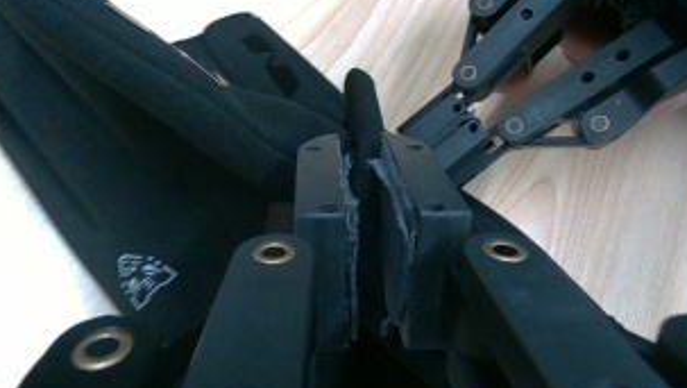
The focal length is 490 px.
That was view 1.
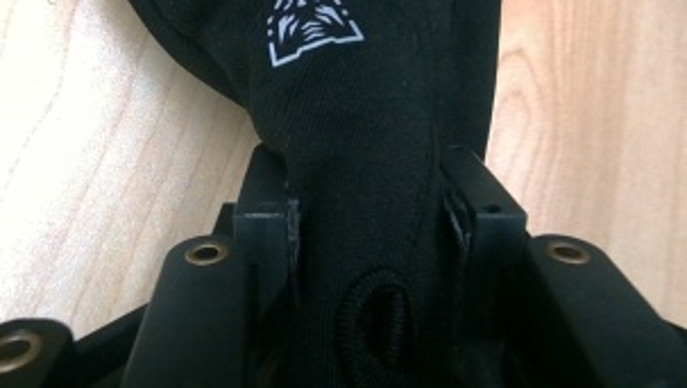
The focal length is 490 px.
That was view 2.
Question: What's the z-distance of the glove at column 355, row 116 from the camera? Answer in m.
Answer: 0.090

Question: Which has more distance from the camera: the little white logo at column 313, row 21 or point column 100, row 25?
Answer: point column 100, row 25

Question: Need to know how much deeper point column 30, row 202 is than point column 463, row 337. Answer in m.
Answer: 0.021

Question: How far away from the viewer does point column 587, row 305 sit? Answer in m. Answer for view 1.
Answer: 0.064

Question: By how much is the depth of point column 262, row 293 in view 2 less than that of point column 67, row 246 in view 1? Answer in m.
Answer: 0.064

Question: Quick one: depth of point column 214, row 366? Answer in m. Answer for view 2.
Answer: 0.054

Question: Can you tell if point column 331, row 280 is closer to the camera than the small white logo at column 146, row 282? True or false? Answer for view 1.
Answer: true

